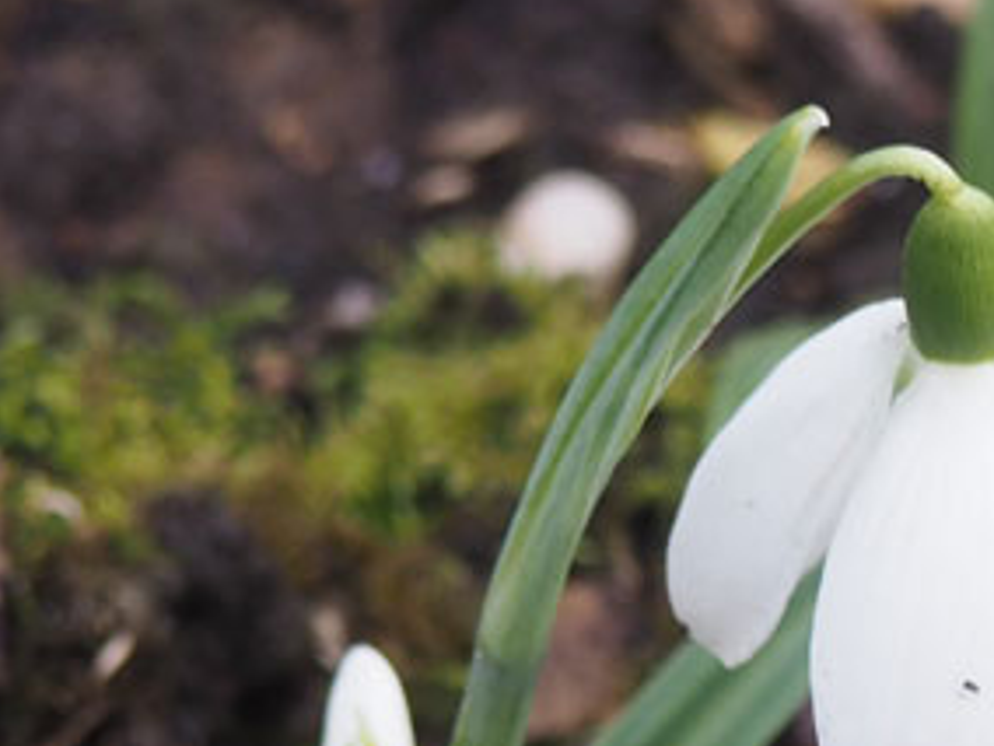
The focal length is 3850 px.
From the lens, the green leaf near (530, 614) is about 20 cm away.
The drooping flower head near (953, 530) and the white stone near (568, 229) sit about 12 cm from each other.
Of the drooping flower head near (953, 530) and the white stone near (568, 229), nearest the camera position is the drooping flower head.
